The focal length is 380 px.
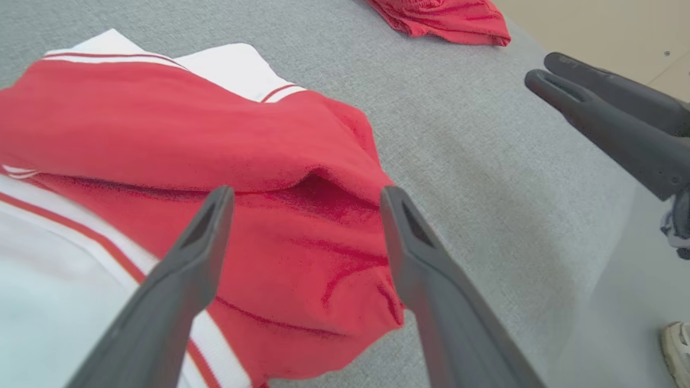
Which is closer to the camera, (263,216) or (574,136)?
(263,216)

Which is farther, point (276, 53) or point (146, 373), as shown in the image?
point (276, 53)

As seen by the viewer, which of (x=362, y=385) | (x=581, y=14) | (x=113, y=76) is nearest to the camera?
(x=113, y=76)

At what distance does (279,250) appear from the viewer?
5.99 inches

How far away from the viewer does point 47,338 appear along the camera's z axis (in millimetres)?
119

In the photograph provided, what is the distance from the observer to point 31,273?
12.1 centimetres

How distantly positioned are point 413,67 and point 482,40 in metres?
0.126

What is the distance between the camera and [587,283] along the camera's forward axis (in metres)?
0.304

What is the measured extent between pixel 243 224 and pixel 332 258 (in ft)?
0.127

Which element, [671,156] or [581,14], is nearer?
[671,156]

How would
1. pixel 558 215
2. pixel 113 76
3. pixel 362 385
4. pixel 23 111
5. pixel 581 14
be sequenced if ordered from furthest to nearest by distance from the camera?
pixel 581 14
pixel 558 215
pixel 362 385
pixel 113 76
pixel 23 111

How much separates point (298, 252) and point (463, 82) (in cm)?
27.6

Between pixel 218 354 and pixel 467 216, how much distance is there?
20.2 centimetres

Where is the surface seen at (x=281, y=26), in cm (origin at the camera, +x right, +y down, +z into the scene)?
(-5.3, -14.2, 30.4)

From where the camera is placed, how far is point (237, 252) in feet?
0.486

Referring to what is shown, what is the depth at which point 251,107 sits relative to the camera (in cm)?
17.8

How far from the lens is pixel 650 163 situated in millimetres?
174

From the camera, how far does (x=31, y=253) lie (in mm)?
125

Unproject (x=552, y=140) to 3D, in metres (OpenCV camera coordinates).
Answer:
(0.199, -0.053, 0.380)

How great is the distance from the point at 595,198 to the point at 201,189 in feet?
1.167

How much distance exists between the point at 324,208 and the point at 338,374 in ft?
0.291

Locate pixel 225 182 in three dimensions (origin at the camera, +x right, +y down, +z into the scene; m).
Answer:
(-0.050, -0.005, 0.152)

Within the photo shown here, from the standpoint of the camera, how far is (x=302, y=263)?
15.3 centimetres
